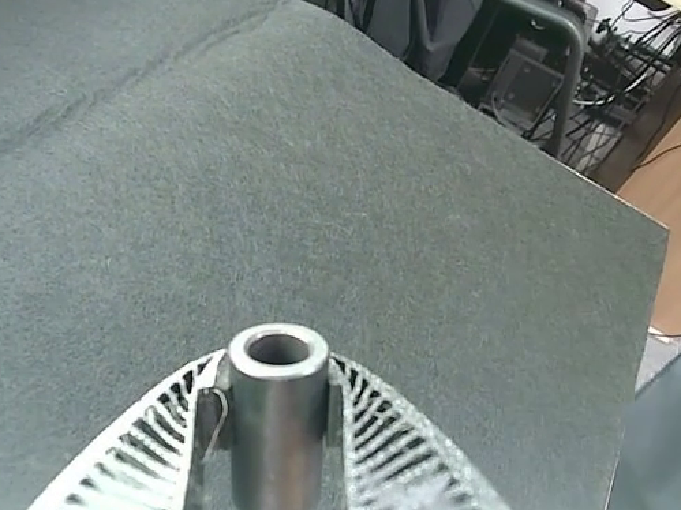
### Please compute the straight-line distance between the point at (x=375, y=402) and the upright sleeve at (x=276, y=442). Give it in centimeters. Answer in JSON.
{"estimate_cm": 2.3}

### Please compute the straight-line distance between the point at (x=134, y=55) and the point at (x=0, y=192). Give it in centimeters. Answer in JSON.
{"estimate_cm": 13.1}

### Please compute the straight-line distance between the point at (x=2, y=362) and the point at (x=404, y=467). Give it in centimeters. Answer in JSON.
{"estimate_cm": 18.6}

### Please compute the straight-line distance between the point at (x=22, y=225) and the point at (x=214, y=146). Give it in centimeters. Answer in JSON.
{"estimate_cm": 10.9}

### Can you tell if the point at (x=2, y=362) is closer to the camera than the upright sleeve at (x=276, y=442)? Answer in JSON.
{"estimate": false}

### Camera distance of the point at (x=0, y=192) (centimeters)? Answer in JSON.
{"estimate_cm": 27.0}

